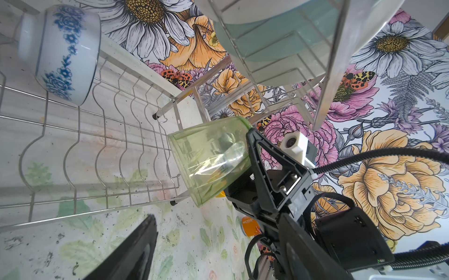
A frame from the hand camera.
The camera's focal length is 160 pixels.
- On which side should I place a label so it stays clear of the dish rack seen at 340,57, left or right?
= left
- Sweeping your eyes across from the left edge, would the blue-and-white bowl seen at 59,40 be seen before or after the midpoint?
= before
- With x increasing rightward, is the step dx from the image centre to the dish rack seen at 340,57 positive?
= yes
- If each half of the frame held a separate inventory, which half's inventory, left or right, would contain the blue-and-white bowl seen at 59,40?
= left
